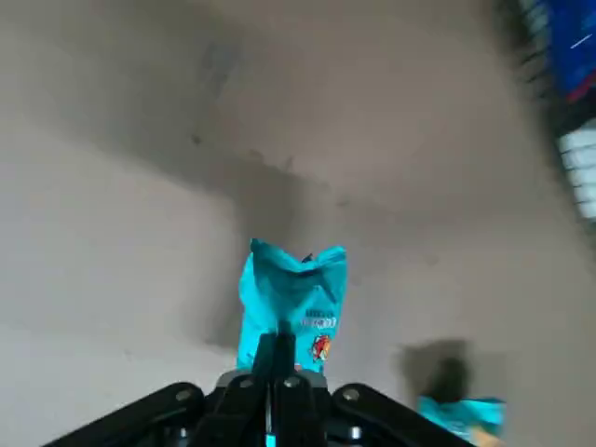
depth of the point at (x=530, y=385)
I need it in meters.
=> ~0.274 metres
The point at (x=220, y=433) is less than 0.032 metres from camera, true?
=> No
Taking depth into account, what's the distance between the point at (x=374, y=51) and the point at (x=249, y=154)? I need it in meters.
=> ~0.103 metres
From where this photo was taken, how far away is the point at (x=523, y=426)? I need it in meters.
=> ~0.276 metres
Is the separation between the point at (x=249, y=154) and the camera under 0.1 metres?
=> No
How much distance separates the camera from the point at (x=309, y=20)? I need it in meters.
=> ~0.217 metres
